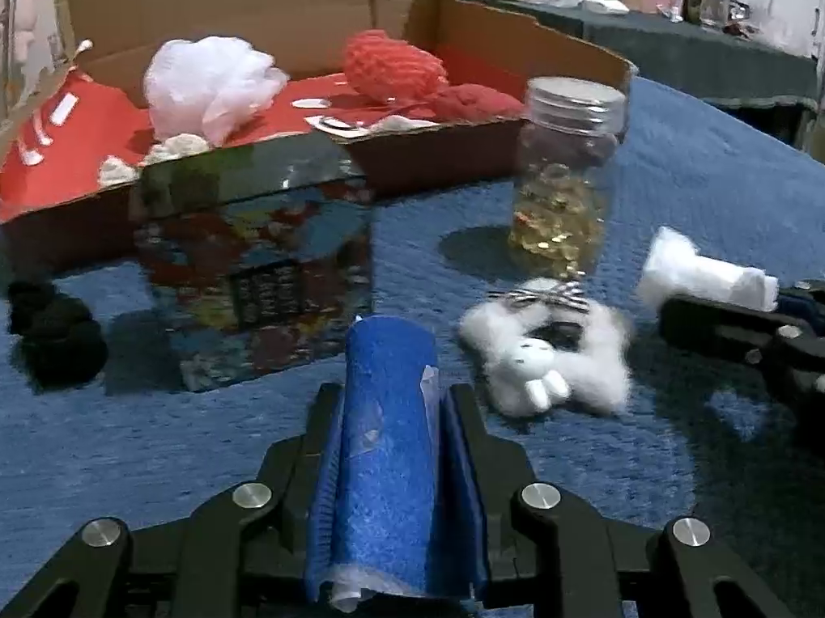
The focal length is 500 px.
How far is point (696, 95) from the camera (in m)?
0.988
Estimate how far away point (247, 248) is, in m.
0.134
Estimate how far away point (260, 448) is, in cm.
13.7
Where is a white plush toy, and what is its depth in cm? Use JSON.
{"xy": [529, 375], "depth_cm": 14.1}
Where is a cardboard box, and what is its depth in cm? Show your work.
Location: (255, 236)
Endpoints: (150, 285), (369, 230)
Apparent size = √((369 - 150)² + (285 - 230)²) = 226 px
Real size ≈ 6.6 cm
Depth = focal length · real size / apparent size = 500 · 6.6 / 226 = 14.6 cm
